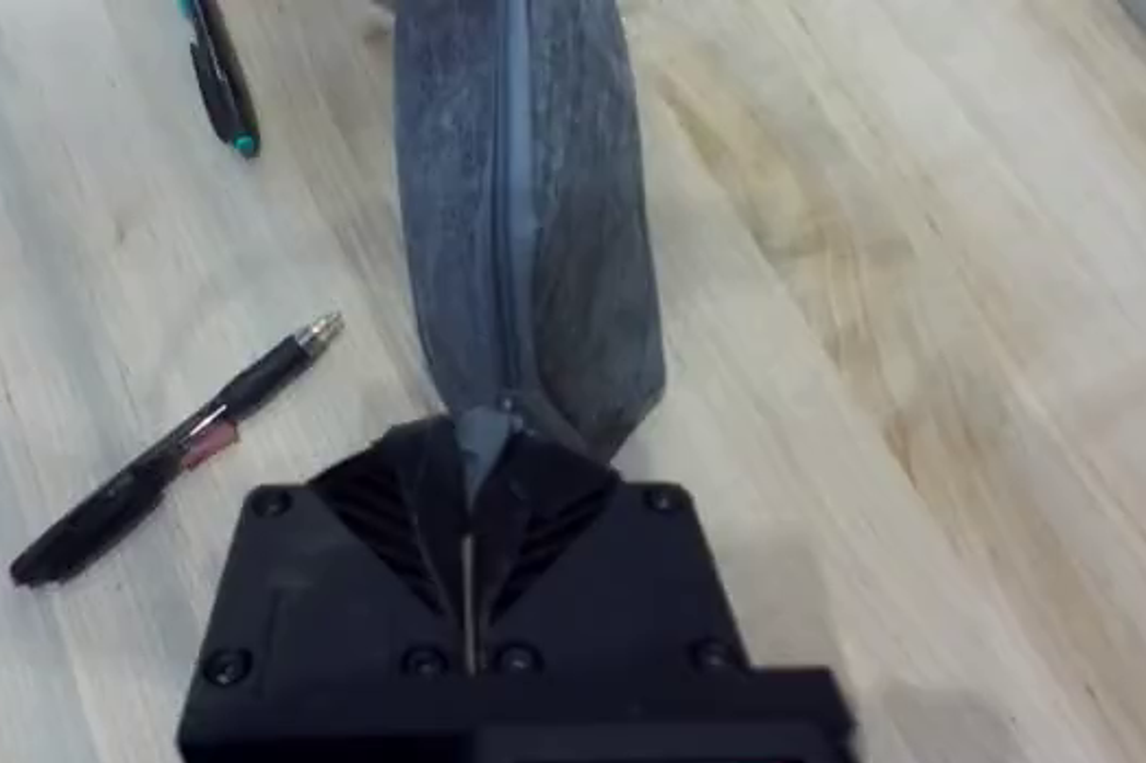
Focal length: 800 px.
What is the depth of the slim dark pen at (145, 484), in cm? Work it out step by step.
Physical size ≈ 14.3 cm
Edge pixels: (21, 585), (342, 326)
Size in pixels = sqrt((342 - 21)^2 + (585 - 326)^2) = 412 px
Depth = focal length * physical size / size in pixels = 800 * 14.3 / 412 = 27.8 cm
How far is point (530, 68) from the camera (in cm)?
21.4
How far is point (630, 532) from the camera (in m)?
0.138
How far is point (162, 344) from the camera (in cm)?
30.1
